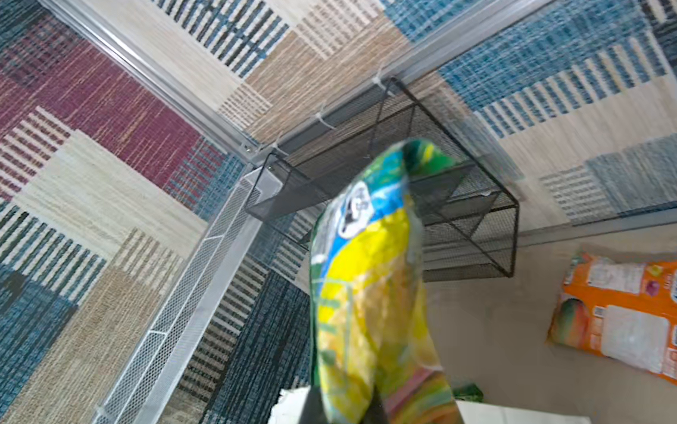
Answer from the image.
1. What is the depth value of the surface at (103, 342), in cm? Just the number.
62.6
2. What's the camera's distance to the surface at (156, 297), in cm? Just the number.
68.5
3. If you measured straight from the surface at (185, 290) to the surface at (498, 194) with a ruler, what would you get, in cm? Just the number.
52.6
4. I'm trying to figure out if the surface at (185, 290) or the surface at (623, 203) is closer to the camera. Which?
surface at (623, 203)
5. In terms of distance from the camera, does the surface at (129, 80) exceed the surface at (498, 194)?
yep
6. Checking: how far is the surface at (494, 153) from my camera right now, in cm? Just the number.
61.6
